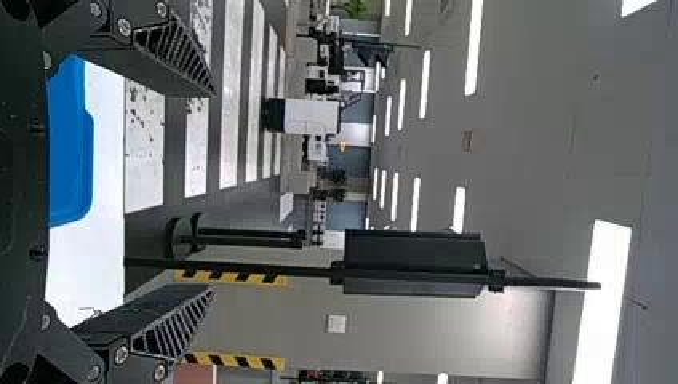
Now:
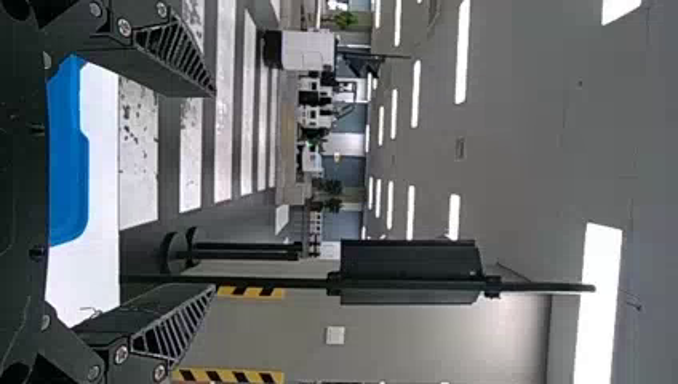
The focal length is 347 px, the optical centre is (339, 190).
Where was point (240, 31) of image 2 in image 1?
[249, 17]
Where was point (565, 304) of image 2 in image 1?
[569, 301]
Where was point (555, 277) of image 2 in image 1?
[561, 274]
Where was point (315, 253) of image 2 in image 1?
[318, 242]
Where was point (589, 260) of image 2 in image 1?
[595, 257]
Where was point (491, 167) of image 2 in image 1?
[499, 160]
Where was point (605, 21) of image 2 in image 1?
[624, 13]
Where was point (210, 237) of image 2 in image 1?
[215, 223]
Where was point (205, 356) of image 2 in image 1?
[209, 341]
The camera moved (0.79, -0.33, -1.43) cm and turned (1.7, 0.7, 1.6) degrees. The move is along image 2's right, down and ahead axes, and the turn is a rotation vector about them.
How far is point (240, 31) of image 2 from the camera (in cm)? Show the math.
In image 1: (249, 17)
Lens distortion: small
Without the rotation = (249, 17) rotated by (-1.7, -0.7, -1.6) degrees = (241, 32)
Shift in x = 241 − 240 = 1 px, too small to triangulate
Depth by eye ≈ 390.2 cm
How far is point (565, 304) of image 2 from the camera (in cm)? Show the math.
In image 1: (569, 301)
Lens distortion: small
Without the rotation = (569, 301) rotated by (-1.7, -0.7, -1.6) degrees = (568, 305)
Shift in x = 568 − 565 = 3 px, too small to triangulate
Depth by eye ≈ 230.5 cm
